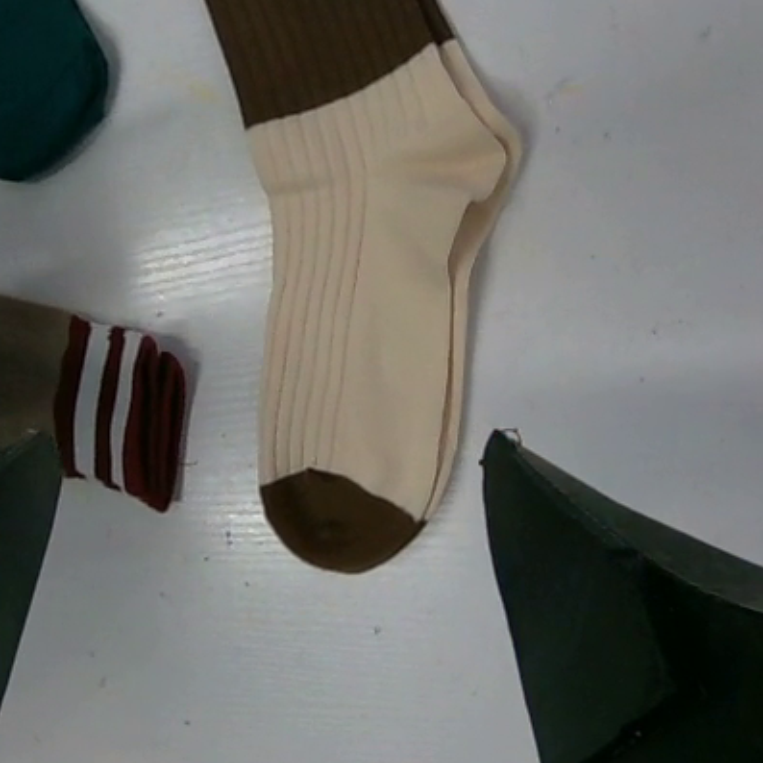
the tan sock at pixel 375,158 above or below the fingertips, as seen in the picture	above
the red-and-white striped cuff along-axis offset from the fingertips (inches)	4.6
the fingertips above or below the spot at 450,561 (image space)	above
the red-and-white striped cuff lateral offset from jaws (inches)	2.9 to the left
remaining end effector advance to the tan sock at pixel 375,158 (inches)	6.5
